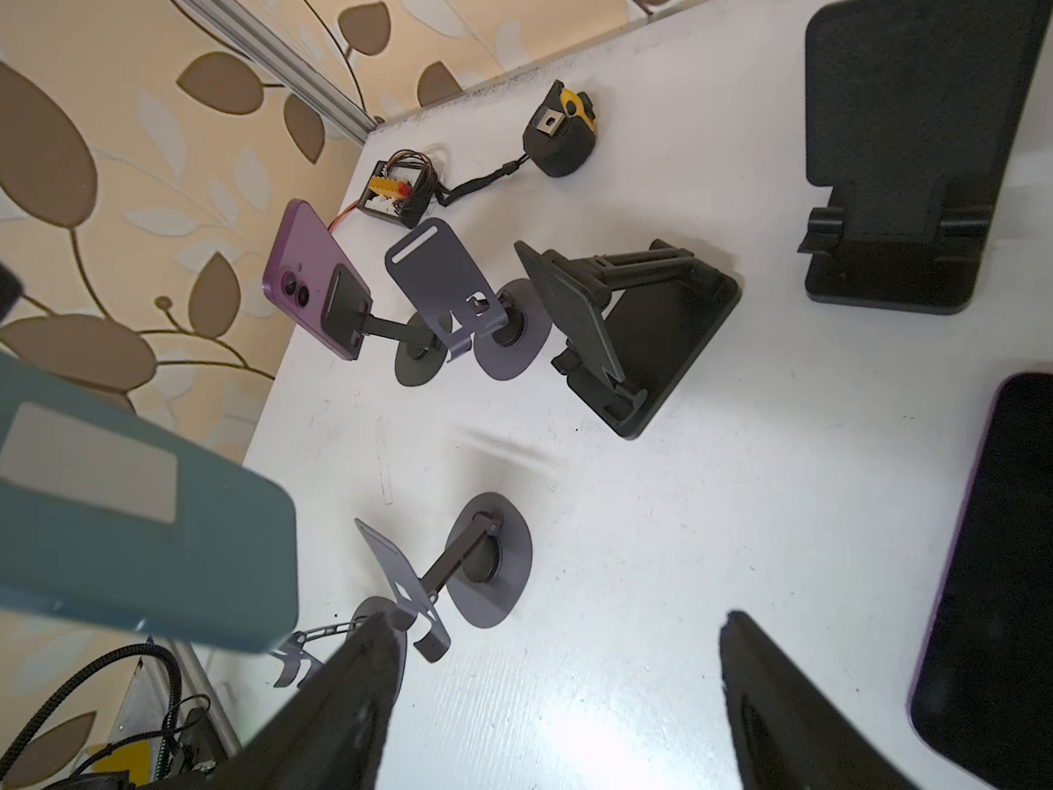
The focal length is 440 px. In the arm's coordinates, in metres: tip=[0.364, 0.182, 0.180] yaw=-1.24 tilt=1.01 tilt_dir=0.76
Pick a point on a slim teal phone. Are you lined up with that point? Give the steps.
Slim teal phone: pixel (83, 479)
Where the gripper would land, going straight down: (737, 607)
Gap right in the picture ~ -0.115 m
Gap up in the picture ~ 0.034 m
Picture right, in the arm's axes = (cos(yaw), sin(yaw)) = (cos(-1.24), sin(-1.24)) = (0.325, -0.946)
Picture up, in the arm's axes = (-sin(yaw), cos(yaw)) = (0.946, 0.325)
Move = gap right * picture right + gap up * picture up = -0.115 * (0.325, -0.946) + 0.034 * (0.946, 0.325) = (-0.005, 0.120) m
New position = tip + move = (0.364, 0.182) + (-0.005, 0.120) = (0.359, 0.302) m
Length of the move = sqrt((-0.005)**2 + 0.120**2) = 0.120 m
Lined up (within 0.02 m)? 0.120 >= 0.02, so no
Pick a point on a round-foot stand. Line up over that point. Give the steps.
Round-foot stand: pixel (418, 366)
Where the gripper would land, going straight down: (737, 607)
Gap right in the picture ~ -0.272 m
Gap up in the picture ~ 0.198 m
Picture right, in the arm's axes = (cos(yaw), sin(yaw)) = (cos(-1.24), sin(-1.24)) = (0.325, -0.946)
Picture up, in the arm's axes = (-sin(yaw), cos(yaw)) = (0.946, 0.325)
Move = gap right * picture right + gap up * picture up = -0.272 * (0.325, -0.946) + 0.198 * (0.946, 0.325) = (0.099, 0.322) m
New position = tip + move = (0.364, 0.182) + (0.099, 0.322) = (0.463, 0.504) m
Length of the move = sqrt(0.099**2 + 0.322**2) = 0.337 m
Already lined up (within 0.02 m)? 0.337 >= 0.02, so no
